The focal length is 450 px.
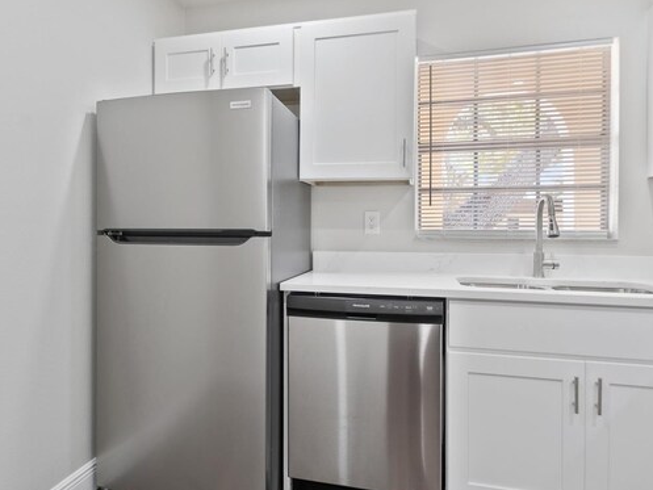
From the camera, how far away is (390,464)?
5.84 feet

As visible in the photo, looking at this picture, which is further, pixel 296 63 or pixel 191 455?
pixel 296 63

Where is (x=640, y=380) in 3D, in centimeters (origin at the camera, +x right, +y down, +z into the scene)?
(109, 47, 163)

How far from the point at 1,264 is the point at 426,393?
1587mm

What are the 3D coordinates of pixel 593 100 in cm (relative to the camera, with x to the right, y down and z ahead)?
(127, -69, 226)

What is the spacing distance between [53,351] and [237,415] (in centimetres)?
76

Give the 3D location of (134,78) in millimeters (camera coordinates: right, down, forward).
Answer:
(-954, -827, 2219)

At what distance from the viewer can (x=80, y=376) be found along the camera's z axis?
1.86 metres

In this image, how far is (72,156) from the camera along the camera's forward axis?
183cm

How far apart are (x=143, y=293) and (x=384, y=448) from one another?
3.77ft

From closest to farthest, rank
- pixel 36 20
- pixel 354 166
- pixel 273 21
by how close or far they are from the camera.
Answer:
pixel 36 20 → pixel 354 166 → pixel 273 21

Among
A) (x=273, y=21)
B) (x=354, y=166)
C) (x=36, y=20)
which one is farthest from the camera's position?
(x=273, y=21)

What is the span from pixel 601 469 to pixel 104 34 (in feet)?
8.70

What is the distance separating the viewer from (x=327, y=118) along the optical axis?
2.16m

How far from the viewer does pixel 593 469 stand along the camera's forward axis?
1666 millimetres

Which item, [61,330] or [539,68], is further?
[539,68]

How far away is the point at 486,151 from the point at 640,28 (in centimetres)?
85

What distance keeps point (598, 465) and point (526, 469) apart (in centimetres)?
24

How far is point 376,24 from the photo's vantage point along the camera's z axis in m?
2.11

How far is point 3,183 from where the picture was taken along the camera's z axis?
58.5 inches

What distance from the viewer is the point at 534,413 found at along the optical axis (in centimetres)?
171

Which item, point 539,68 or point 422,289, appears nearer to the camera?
point 422,289

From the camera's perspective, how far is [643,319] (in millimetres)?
1631
